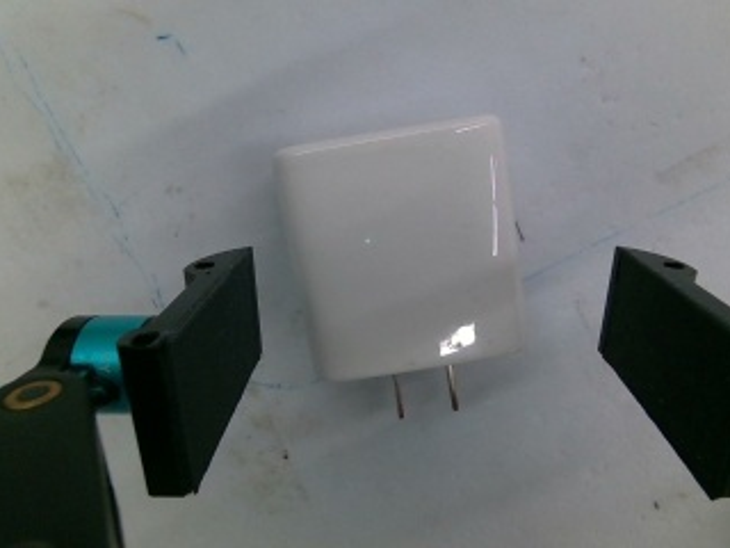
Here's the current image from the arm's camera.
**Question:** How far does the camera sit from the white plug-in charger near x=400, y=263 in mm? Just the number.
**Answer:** 104

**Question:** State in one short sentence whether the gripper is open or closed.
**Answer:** The gripper is open.

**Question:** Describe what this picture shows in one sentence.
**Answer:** A glossy white plug-in charger with two metal prongs lies on a scuffed, pale surface between the black jaws of a gripper.

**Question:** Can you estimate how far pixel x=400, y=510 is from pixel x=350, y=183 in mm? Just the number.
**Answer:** 91

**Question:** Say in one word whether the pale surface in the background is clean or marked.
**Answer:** Marked

